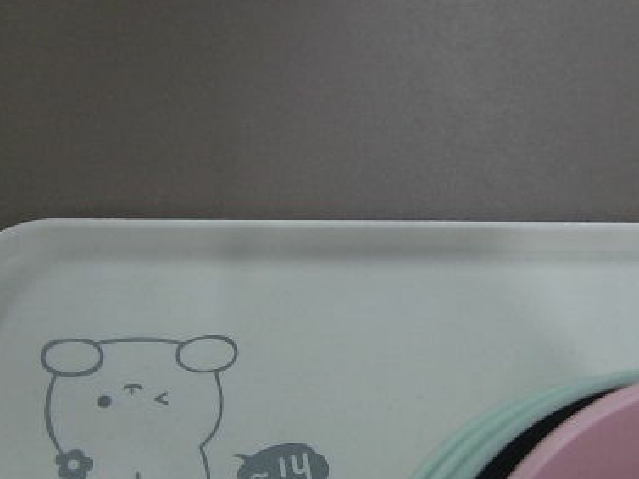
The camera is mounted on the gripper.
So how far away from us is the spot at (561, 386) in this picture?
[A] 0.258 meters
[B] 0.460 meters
A
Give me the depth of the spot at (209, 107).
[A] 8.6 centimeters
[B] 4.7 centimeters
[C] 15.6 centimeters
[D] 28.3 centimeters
D
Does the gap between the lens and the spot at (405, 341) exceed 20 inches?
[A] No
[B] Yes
A
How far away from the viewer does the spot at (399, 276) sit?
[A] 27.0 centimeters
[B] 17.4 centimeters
A
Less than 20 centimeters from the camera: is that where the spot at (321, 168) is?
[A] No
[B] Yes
A
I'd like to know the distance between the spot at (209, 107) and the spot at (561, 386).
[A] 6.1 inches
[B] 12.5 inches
A
